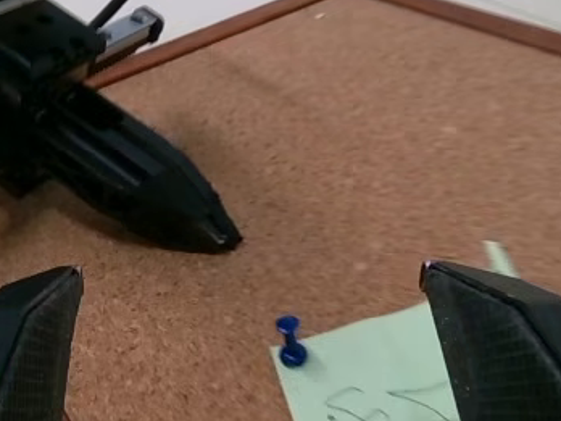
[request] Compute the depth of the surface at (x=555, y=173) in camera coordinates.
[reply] 232 millimetres.
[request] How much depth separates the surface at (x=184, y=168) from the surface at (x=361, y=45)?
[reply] 120 millimetres.
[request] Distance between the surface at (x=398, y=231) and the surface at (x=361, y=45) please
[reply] 144 millimetres.
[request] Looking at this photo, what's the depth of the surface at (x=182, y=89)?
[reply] 301 millimetres.
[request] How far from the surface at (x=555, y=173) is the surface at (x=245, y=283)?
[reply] 116 millimetres.
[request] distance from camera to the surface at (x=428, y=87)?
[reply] 287 millimetres.
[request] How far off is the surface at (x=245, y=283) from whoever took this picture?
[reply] 196 millimetres.
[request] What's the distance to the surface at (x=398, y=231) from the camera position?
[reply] 212 millimetres.
